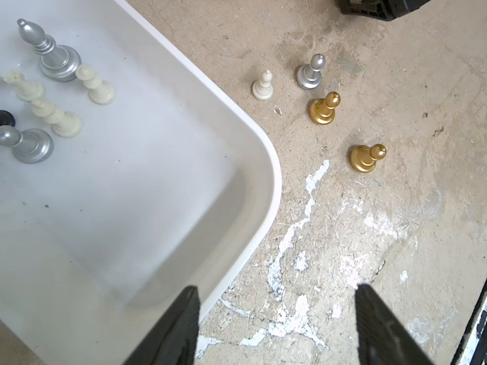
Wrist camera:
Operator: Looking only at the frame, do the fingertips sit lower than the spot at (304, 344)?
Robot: No.
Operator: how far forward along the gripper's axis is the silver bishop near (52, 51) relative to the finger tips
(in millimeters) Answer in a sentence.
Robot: The approach-axis offset between the TCP and the silver bishop near (52, 51) is 161 mm.
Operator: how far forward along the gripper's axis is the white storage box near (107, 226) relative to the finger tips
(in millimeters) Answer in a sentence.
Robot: The approach-axis offset between the TCP and the white storage box near (107, 226) is 104 mm.
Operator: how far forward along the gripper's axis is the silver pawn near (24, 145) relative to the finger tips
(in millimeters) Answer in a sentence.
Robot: The approach-axis offset between the TCP and the silver pawn near (24, 145) is 120 mm.
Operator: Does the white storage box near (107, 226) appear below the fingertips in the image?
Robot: No.
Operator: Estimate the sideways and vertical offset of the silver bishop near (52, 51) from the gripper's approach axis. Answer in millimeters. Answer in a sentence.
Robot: Aligning the claw with the silver bishop near (52, 51) in the gripper frame takes 175 mm to the left and 48 mm up.
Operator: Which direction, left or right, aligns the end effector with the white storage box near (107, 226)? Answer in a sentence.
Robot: The side of the gripper that the white storage box near (107, 226) is on is the left.
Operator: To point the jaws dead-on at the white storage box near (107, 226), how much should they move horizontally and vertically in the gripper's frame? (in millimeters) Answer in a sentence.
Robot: In the gripper frame, pointing the fingers straight at the white storage box near (107, 226) calls for a shift of 133 mm to the left and 64 mm down.
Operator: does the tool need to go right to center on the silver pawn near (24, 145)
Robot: No.
